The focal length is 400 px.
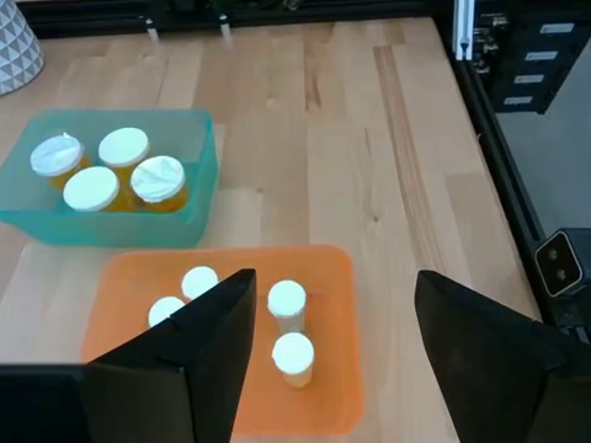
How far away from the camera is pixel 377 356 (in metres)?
0.316

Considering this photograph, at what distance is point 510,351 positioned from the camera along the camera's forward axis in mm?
65

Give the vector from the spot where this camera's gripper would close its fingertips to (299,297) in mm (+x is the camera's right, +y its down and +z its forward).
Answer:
(-8, 32, 168)

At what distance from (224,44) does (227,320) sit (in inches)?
22.52

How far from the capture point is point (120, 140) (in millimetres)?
371

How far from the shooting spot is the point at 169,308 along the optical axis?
0.279 meters

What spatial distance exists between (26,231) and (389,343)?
0.341m

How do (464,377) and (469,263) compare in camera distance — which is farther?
(469,263)

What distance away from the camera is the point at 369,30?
57.7 cm

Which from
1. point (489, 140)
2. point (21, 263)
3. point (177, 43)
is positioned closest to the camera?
point (21, 263)

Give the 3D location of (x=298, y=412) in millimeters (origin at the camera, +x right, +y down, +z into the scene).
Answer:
(2, 143, 295)

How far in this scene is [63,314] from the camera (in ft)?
1.150

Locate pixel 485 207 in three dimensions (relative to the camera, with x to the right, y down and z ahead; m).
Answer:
(0.189, -0.014, 0.393)

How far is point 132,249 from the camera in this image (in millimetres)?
386

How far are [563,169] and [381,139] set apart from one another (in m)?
1.334

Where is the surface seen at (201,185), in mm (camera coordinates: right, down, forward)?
(-84, -32, 359)

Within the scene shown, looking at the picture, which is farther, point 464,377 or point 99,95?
point 99,95

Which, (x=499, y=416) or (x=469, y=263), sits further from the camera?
(x=469, y=263)

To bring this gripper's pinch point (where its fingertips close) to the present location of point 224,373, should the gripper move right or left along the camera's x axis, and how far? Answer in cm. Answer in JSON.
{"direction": "left", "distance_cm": 2.5}

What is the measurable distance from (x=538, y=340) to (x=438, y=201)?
35.1 centimetres

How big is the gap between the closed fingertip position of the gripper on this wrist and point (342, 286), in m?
0.224

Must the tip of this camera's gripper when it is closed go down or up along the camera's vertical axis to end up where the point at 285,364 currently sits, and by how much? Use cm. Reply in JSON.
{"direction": "down", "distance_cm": 7.1}

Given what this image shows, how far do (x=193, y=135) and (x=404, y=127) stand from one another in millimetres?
236

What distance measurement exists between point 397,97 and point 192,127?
0.252 meters

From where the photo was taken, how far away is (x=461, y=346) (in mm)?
82

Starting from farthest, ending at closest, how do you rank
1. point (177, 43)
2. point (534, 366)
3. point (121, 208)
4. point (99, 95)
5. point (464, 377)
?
point (177, 43) > point (99, 95) > point (121, 208) > point (464, 377) > point (534, 366)

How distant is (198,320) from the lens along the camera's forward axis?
0.250 ft
